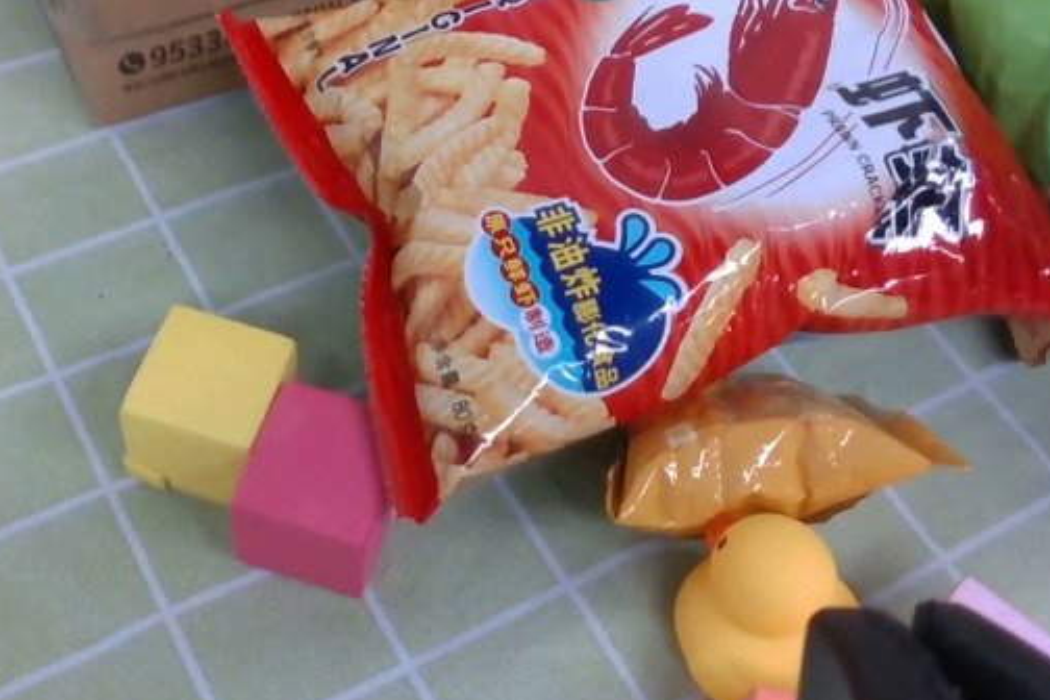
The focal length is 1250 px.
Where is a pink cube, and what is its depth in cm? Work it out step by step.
Pixel: (307, 486)
Endpoints: (291, 576), (347, 397)
Span in the image = sqrt((347 - 291)**2 + (576 - 397)**2) = 188 px
Real span ~ 5.0 cm
Distance from the camera = focal length * real span / span in the image = 1250 * 5.0 / 188 = 33.2 cm
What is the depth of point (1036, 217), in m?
0.351
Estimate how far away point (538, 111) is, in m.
0.336
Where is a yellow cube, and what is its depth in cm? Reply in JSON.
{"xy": [203, 398], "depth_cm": 32.3}
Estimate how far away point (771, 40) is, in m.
0.353
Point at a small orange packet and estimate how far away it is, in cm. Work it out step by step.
Pixel: (769, 455)
Endpoints: (608, 472), (921, 427)
Span in the image = sqrt((921 - 608)**2 + (472 - 427)**2) = 316 px
Real span ~ 8.4 cm
Distance from the camera = focal length * real span / span in the image = 1250 * 8.4 / 316 = 33.2 cm
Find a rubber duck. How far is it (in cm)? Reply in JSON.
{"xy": [753, 617], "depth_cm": 31.3}
